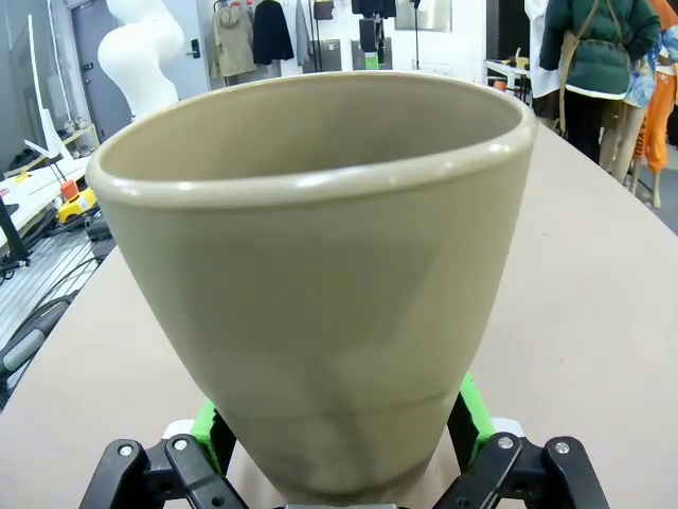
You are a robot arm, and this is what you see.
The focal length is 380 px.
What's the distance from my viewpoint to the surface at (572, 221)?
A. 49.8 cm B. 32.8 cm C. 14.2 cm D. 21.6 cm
B
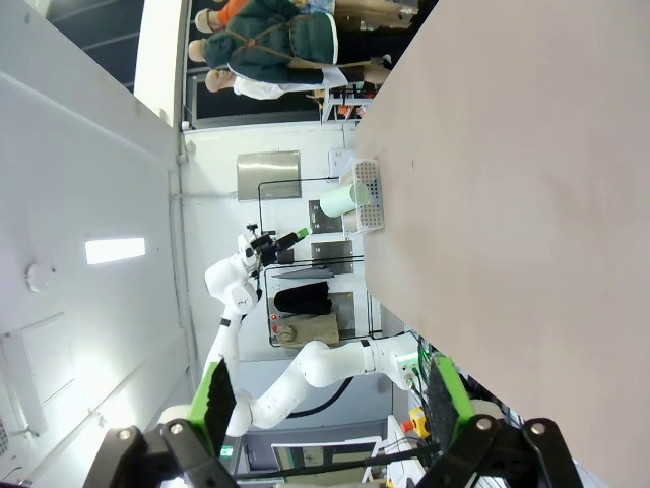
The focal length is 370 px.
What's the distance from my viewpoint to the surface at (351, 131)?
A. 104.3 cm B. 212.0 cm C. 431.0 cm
C
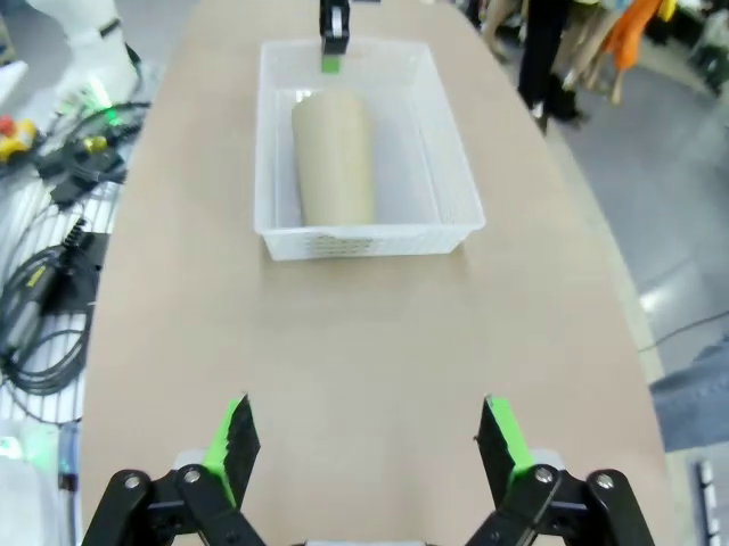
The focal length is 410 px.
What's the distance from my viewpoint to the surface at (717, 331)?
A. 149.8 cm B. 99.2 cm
A
